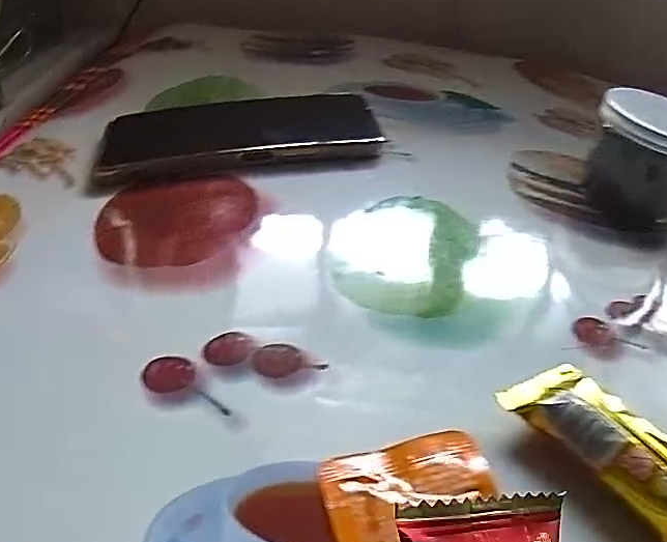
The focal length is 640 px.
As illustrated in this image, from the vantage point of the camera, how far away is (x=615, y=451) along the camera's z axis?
184 mm

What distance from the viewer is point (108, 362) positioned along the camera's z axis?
0.237 metres

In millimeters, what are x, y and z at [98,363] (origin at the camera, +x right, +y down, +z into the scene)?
(-92, 30, 237)

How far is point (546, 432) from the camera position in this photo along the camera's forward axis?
21.3cm

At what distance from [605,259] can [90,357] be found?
24.1 centimetres

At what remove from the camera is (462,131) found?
0.399 m

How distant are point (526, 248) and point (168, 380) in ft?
0.580

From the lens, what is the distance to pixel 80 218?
0.314 metres

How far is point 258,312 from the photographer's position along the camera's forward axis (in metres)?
0.258

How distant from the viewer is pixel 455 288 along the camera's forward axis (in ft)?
0.897

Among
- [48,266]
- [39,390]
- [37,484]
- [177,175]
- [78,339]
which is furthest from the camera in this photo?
[177,175]

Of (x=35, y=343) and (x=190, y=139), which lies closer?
(x=35, y=343)

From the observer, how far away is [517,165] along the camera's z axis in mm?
370

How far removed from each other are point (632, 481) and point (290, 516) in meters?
0.110

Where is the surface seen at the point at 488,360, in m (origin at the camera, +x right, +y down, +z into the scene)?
(0.060, 0.034, 0.241)

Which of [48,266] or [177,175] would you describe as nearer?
[48,266]
